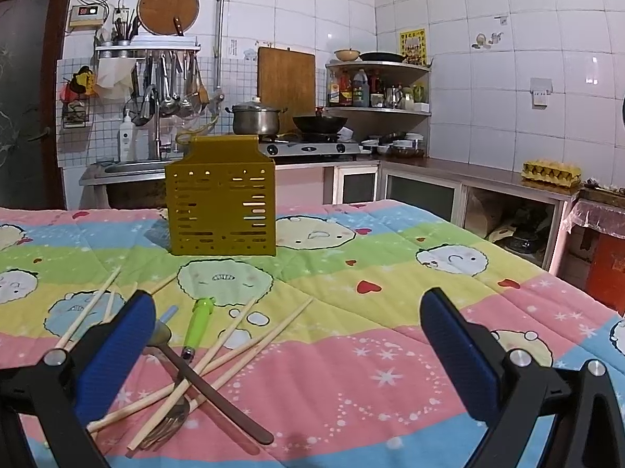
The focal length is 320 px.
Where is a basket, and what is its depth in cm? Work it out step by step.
Location: (222, 189)
Opposite edges: (167, 196), (274, 194)
Span in pixels = sqrt((274 - 167)^2 + (196 - 194)^2) = 107 px
Actual span: about 14.9 cm
Depth = focal length * actual span / span in pixels = 320 * 14.9 / 107 = 44.6 cm
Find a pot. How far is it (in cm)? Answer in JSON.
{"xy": [251, 118], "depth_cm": 154.9}
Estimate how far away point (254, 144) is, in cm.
49.0
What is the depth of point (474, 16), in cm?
156.7
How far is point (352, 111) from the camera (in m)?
2.224
